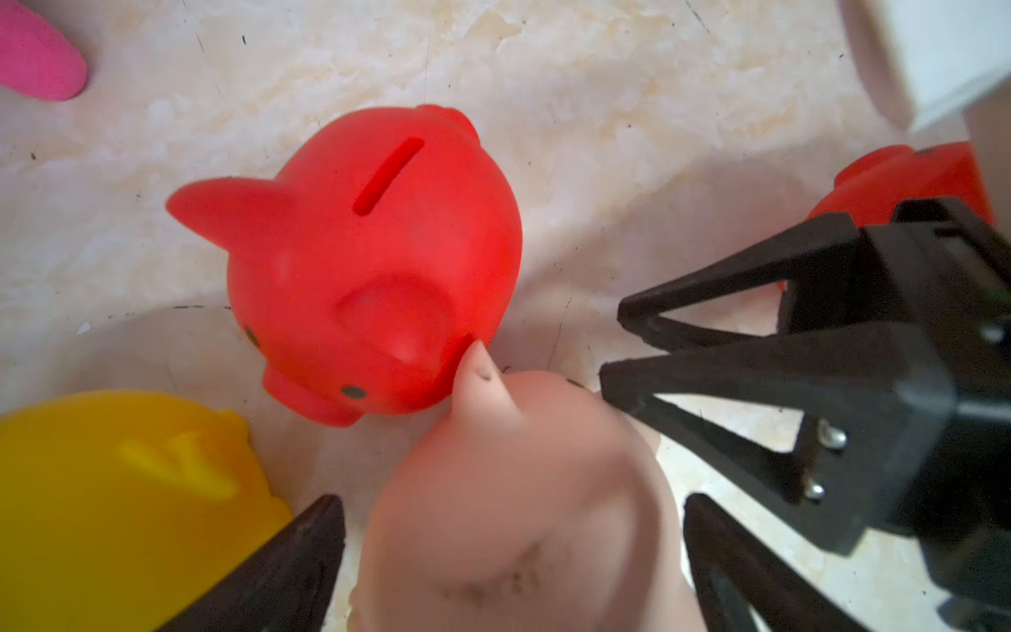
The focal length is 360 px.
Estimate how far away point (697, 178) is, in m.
0.251
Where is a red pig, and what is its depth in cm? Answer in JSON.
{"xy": [384, 262], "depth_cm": 10.3}
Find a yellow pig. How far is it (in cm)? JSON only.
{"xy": [125, 492], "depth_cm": 9.8}
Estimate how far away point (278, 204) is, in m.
0.099
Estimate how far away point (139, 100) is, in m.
0.214
